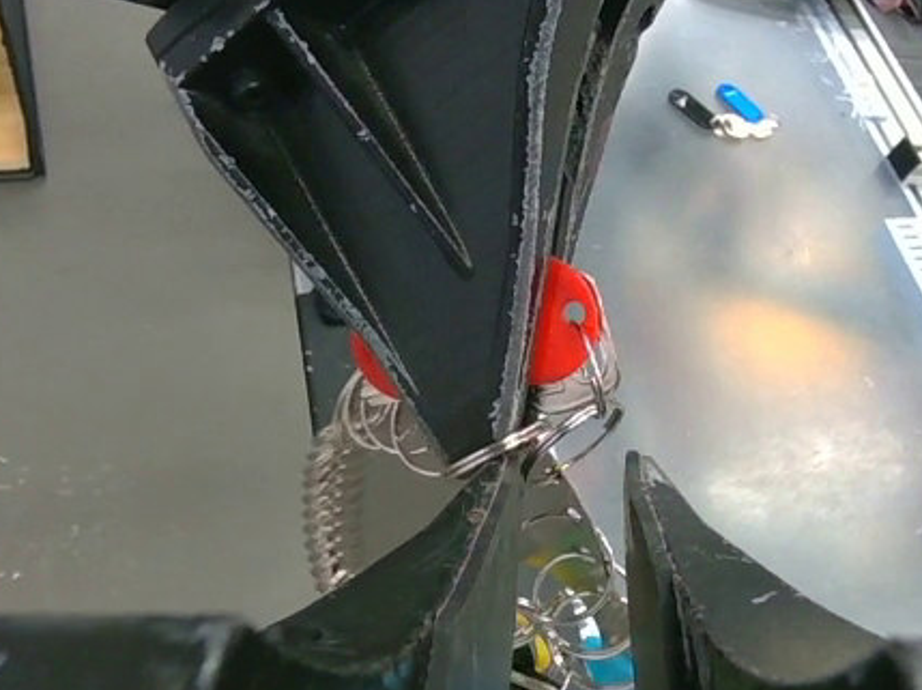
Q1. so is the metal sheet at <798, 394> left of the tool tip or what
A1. No

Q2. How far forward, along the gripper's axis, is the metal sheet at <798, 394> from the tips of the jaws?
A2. About 268 mm, forward only.

